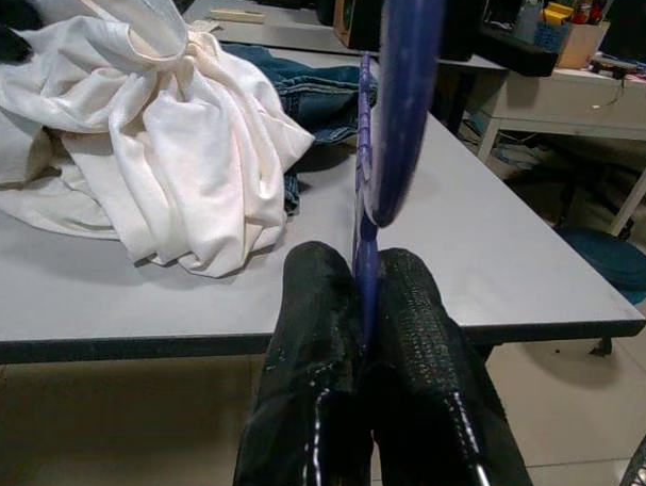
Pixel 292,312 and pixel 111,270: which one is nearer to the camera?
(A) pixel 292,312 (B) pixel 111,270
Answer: (A)
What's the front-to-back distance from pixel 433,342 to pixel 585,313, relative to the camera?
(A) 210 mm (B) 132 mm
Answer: (A)
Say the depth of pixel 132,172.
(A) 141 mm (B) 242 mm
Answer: (B)
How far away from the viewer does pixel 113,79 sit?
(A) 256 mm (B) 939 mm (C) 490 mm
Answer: (A)
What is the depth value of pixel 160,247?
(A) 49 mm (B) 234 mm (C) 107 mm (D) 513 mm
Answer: (B)
